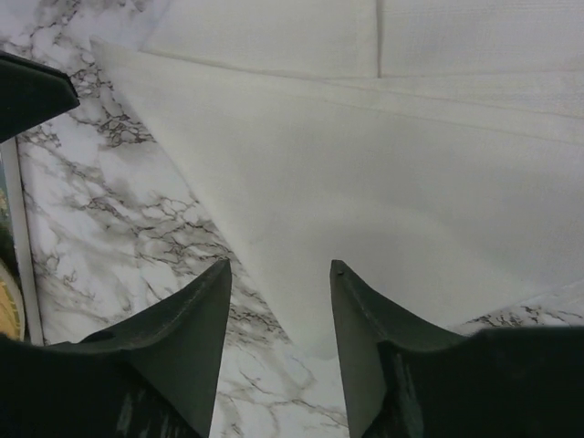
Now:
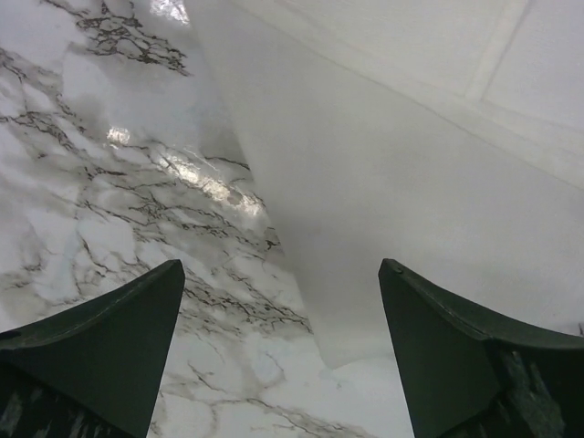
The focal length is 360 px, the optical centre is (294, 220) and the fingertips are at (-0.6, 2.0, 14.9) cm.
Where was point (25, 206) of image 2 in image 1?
[110, 265]
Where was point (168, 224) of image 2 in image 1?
[190, 259]
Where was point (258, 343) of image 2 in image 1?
[283, 349]
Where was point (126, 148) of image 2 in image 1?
[148, 208]
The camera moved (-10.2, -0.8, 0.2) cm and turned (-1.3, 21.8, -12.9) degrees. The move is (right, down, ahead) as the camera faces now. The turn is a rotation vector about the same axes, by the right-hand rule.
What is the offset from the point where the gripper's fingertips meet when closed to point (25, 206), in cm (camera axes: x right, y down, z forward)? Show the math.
Same point in image 1: (110, 265)
Lens distortion: small
With the camera's turn undone = (110, 265) rotated by (1.3, -21.8, 12.9) degrees = (-124, 195)
Shift in x = -124 - 25 = -149 px
Pixels from centre = -124 - 294 = -418 px
Depth = (focal length * move right - pixels from centre * move ahead) / shift = (360 * (-10.2) - (-418) * 0.2) / (-149) = (-3672 - (-83.6)) / (-149) = -3588.4 / (-149) = 24.1 cm
Right of the camera ~ -18.3 cm
Down from the camera ~ -1.0 cm
Offset = (right, down, depth) - fingertips = (-18.3, -1.0, 24.1) - (-0.6, 2.0, 14.9) = (-17.7, -3.0, 9.2) cm
Is that point where the fingertips would close? no
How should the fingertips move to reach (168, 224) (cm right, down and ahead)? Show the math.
Same point in image 1: (190, 259)
Lens distortion: small
With the camera's turn undone = (190, 259) rotated by (1.3, -21.8, 12.9) degrees = (8, 211)
Shift in x = 8 - 168 = -160 px
Pixels from centre = 8 - 294 = -286 px
Depth = (focal length * move right - pixels from centre * move ahead) / shift = (360 * (-10.2) - (-286) * 0.2) / (-160) = (-3672 - (-57.2)) / (-160) = -3614.8 / (-160) = 22.6 cm
Right of the camera = (x - centre x) * depth / focal length = (168 - 294) * 22.6 / 360 = -7.9 cm
Down from the camera = (y - centre y) * depth / focal length = (224 - 220) * 22.6 / 360 = 0.3 cm
Offset = (right, down, depth) - fingertips = (-7.9, 0.3, 22.6) - (-0.6, 2.0, 14.9) = (-7.3, -1.7, 7.7) cm
Is that point where the fingertips would close? no
